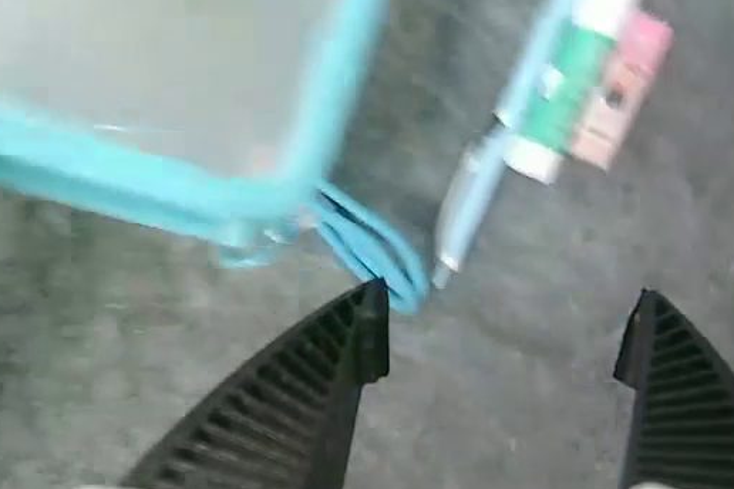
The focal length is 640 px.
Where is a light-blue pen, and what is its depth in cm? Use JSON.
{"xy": [474, 185], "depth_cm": 26.0}
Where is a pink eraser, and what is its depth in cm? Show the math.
Position in the image: (613, 107)
Opposite edges: (585, 160), (657, 18)
Size in the image = √((657 - 585)² + (160 - 18)²) = 159 px
Real size ≈ 6.1 cm
Depth = focal length · real size / size in the image = 640 · 6.1 / 159 = 24.6 cm
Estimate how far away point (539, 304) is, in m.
0.268
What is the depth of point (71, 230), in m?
0.257
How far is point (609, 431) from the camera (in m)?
0.276
